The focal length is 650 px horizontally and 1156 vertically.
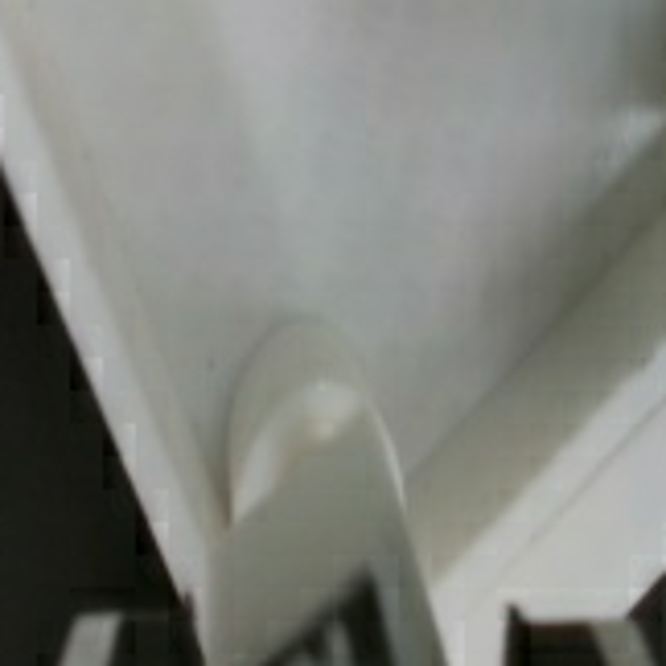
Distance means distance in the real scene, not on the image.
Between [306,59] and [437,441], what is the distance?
0.060 m

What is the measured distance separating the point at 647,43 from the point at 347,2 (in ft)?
0.235

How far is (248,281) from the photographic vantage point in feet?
0.465

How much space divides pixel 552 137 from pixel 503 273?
21 mm

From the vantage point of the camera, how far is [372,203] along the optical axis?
0.145 m

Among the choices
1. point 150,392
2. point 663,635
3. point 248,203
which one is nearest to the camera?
point 150,392

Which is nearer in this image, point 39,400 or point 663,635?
point 39,400

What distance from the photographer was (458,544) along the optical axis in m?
0.136

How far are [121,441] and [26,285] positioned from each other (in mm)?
35

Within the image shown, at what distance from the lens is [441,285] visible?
5.98 inches

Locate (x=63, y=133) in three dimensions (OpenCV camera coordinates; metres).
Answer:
(-0.051, -0.021, 0.121)

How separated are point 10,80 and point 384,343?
0.084 metres

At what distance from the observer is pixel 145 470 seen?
0.115 meters

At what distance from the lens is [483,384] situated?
15.8cm

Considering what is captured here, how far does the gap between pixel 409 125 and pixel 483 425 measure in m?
0.043

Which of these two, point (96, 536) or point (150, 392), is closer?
point (150, 392)

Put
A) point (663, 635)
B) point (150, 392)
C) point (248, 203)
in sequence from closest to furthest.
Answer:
1. point (150, 392)
2. point (248, 203)
3. point (663, 635)

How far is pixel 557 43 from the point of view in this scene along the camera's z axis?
0.489 ft

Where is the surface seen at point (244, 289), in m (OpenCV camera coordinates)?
(-0.019, -0.005, 0.142)

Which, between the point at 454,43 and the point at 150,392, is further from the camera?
the point at 454,43

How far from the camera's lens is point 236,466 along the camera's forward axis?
5.19 inches

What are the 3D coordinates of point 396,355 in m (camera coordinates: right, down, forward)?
(0.015, 0.003, 0.152)

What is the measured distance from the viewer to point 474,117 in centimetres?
14.8
